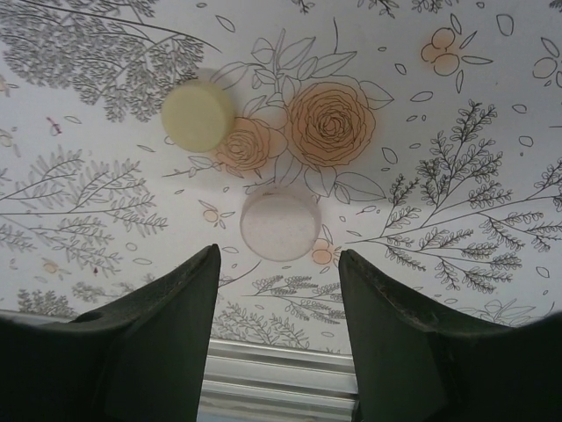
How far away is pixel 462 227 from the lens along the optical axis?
6.74 inches

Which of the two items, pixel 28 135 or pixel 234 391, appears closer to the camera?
pixel 28 135

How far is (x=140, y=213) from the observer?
0.616 ft

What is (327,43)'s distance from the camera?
5.39 inches

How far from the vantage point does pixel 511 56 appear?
5.21 inches

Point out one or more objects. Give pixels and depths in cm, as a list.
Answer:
- white cap [279, 226]: 16.9 cm
- pale yellow cap [198, 115]: 14.5 cm
- metal rail [281, 378]: 24.8 cm

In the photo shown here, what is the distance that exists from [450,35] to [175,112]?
4.48 inches

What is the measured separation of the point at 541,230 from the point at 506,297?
0.04 metres

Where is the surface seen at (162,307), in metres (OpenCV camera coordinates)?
(-0.029, 0.023, 0.081)

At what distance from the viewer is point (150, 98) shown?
0.16 meters

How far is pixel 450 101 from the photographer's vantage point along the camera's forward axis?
0.14 metres

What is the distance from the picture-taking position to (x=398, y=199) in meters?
0.17

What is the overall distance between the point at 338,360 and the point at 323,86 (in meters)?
0.18

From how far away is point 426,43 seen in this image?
0.13 metres

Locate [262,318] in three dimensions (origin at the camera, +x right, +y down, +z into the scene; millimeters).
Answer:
(-12, 69, 218)

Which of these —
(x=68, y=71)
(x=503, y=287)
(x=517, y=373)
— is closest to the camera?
(x=517, y=373)

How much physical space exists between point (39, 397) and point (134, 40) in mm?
141

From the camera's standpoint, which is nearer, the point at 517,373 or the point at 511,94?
the point at 517,373
